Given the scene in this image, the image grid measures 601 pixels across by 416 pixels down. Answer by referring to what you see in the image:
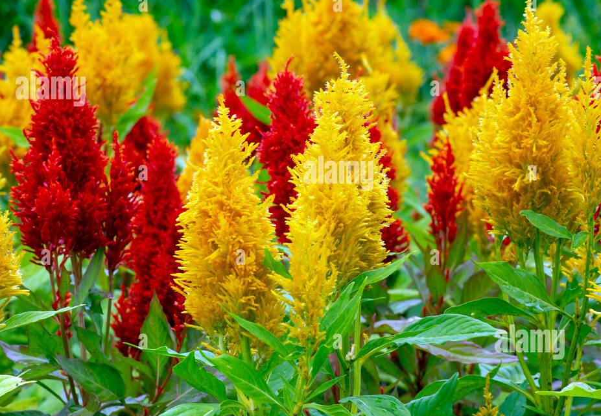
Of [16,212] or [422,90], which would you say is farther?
[422,90]

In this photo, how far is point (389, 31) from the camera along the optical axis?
4.84 meters

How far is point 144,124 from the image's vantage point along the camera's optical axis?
150 inches

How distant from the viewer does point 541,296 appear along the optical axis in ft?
7.78

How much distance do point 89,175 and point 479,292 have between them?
1213 mm

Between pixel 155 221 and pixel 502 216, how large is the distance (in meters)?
0.94

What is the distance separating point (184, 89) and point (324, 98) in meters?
4.62

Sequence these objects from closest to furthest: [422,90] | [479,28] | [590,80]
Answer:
[590,80] < [479,28] < [422,90]

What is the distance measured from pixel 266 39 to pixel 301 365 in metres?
6.22

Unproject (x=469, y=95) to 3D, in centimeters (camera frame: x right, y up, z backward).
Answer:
(61, 40, -350)

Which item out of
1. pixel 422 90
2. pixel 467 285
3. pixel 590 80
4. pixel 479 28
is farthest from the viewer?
pixel 422 90

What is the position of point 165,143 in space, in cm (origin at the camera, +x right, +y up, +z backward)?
(-38, 18, -278)

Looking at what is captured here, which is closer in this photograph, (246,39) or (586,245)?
(586,245)

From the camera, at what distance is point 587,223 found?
7.72ft

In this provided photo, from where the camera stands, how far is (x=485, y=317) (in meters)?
2.88

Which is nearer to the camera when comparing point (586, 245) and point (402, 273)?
point (586, 245)

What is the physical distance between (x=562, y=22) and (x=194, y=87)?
3469 millimetres

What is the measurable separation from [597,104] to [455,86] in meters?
1.41

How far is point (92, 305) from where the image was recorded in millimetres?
2955

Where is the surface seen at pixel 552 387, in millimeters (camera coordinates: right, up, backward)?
(713, -508, -2754)

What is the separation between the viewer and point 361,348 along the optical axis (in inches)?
90.7

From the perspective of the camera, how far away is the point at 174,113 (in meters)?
5.68

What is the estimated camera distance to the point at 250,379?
206 cm
